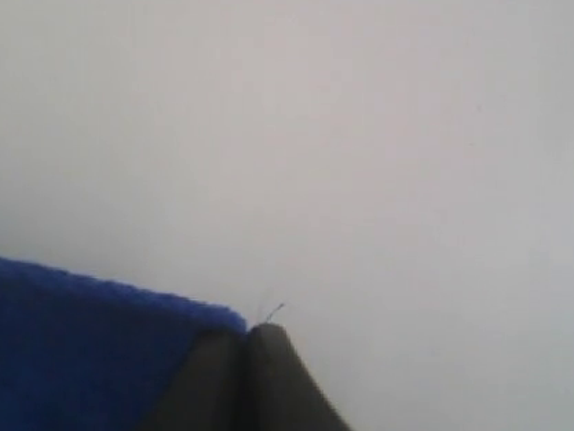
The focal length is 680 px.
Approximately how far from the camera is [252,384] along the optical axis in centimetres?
9.6

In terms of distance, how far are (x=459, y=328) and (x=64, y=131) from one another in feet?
0.433

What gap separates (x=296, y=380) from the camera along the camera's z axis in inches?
3.76

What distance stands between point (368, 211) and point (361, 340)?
4.0 centimetres

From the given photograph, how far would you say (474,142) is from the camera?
0.225m

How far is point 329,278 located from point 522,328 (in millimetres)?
57

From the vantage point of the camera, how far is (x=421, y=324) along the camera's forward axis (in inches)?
7.84

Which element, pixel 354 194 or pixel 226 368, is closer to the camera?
pixel 226 368

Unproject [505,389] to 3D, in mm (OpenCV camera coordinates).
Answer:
(60, 48, 196)

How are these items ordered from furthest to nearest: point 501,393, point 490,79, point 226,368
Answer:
point 490,79 → point 501,393 → point 226,368

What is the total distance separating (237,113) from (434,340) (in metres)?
0.091

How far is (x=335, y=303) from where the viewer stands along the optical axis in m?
0.198

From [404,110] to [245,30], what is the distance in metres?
0.060

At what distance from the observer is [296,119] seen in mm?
219

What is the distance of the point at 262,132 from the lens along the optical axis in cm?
21.5

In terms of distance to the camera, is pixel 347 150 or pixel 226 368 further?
pixel 347 150

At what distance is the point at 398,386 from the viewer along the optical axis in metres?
0.192

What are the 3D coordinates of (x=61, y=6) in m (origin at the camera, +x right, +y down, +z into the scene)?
(-0.076, -0.070, 0.223)

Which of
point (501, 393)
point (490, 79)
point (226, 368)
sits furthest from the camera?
point (490, 79)

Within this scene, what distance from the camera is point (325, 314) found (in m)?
0.196

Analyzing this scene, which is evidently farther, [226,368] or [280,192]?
[280,192]

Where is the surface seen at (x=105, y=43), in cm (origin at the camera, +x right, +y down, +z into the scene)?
(-6.0, -5.7, 22.0)

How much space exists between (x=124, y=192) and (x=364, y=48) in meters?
0.096
